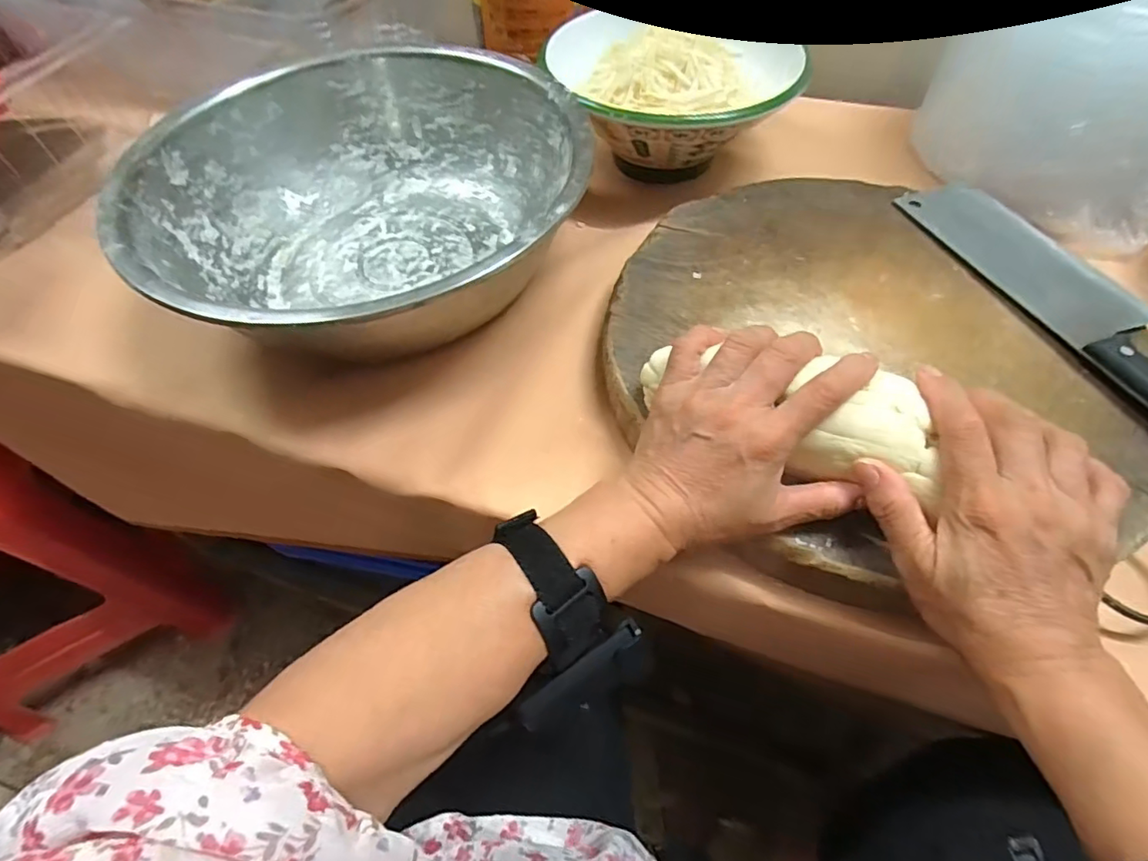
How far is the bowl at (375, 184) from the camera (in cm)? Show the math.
Opposite edges: (97, 196), (585, 193)
Actual size ≈ 39.5 cm
Size in the image = √((585 - 97)² + (196 - 193)²) = 488 px
Focal length ≈ 560 px
Distance from the camera = focal length · actual size / size in the image = 560 · 39.5 / 488 = 45.3 cm
